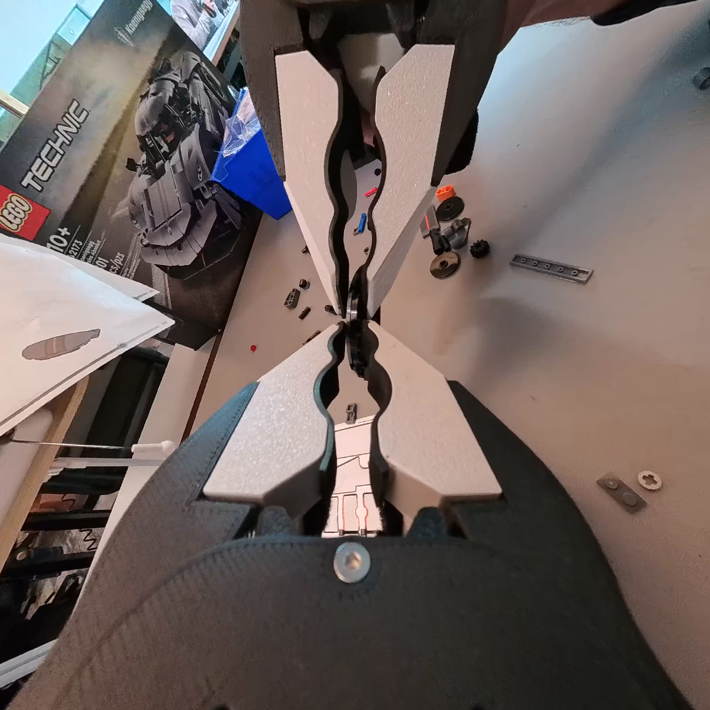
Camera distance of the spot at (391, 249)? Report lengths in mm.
Around 128 mm.
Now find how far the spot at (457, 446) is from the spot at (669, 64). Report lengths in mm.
Around 296 mm.
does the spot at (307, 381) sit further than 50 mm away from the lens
Yep.
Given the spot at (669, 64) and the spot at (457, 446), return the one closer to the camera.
The spot at (457, 446).
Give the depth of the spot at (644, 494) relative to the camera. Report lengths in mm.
Around 134 mm.
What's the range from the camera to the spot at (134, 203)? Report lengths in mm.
Around 374 mm.
